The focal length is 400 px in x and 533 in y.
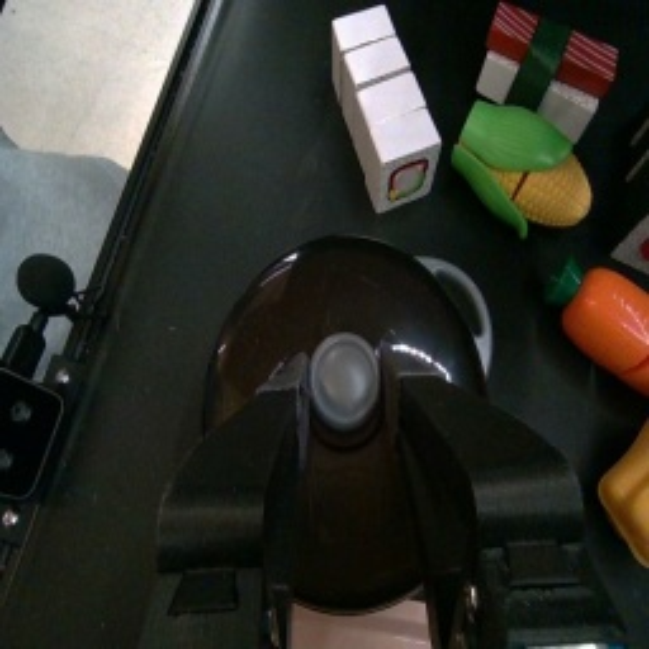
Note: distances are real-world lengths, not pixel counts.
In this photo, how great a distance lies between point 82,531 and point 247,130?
0.24 m

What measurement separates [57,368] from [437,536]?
0.877 feet

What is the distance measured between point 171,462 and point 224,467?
0.19 m

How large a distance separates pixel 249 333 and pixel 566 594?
146mm

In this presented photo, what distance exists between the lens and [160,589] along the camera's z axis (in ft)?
0.23

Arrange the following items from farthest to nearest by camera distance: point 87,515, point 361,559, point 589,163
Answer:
point 589,163
point 87,515
point 361,559

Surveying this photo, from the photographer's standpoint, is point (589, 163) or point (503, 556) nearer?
point (503, 556)

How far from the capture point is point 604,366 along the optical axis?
0.24 metres

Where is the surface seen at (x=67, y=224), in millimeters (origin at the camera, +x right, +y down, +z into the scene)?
(-291, -86, 447)

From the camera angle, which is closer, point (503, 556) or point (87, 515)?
point (503, 556)

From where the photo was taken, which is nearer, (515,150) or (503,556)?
(503,556)

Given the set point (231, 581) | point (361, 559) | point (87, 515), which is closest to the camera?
point (231, 581)

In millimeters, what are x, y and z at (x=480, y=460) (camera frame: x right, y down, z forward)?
(31, 20, 78)

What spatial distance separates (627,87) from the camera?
0.33 m

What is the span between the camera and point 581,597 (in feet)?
0.21

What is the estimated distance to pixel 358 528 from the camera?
16.3 centimetres

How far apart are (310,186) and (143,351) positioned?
0.494ft

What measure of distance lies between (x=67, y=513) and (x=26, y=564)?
2.8cm

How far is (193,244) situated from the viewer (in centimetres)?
29.3

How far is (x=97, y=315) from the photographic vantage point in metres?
0.27

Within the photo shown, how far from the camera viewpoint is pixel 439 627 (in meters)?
0.10

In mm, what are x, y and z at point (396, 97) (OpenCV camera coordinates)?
(51, -119, 276)

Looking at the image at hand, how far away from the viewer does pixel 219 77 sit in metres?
0.34
